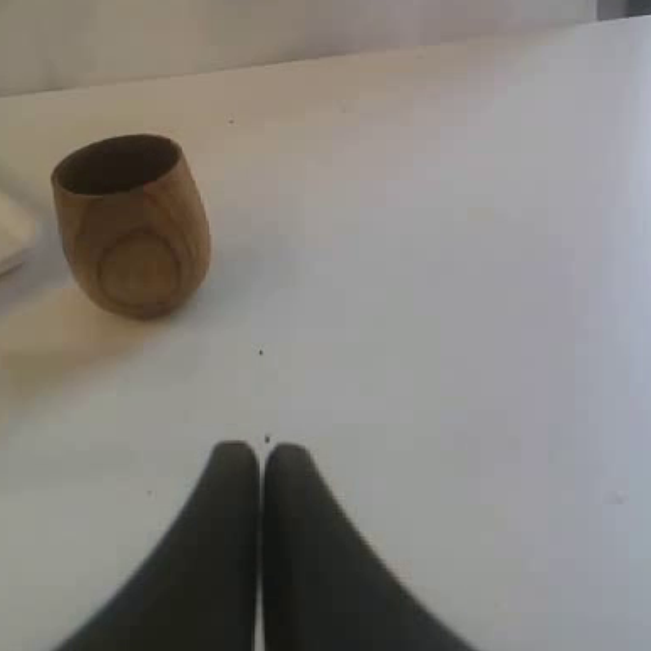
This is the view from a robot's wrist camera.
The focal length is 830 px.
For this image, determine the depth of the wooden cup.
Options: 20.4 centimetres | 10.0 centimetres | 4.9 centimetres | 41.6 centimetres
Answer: 41.6 centimetres
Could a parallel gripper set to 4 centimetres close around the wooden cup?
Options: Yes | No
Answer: No
